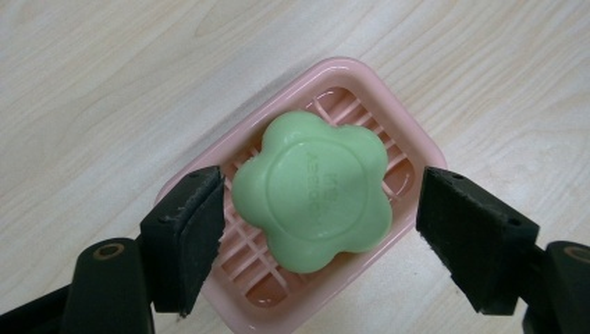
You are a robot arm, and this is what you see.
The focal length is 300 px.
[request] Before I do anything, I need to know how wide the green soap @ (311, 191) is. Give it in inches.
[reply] 2.3 in wide.
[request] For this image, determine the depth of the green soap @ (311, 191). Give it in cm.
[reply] I'd say 11.3 cm.
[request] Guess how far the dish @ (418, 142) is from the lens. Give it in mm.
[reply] Maybe 139 mm.
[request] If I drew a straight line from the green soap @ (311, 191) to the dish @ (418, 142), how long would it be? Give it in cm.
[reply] It comes to 6.1 cm.
